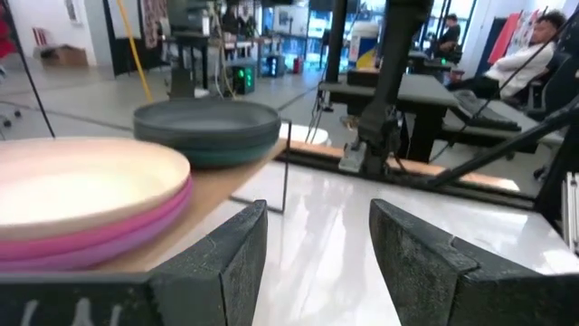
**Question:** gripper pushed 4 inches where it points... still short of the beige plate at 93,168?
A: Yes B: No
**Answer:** A

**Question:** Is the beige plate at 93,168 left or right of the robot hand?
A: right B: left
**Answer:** B

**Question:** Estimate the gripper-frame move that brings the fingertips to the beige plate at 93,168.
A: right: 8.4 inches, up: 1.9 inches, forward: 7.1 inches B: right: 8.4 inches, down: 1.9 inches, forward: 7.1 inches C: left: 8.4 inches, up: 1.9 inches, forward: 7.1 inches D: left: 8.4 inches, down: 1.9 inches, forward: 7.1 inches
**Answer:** D

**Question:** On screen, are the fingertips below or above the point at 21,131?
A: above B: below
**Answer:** B

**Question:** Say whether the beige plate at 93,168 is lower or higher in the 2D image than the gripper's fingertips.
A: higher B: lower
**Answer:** A

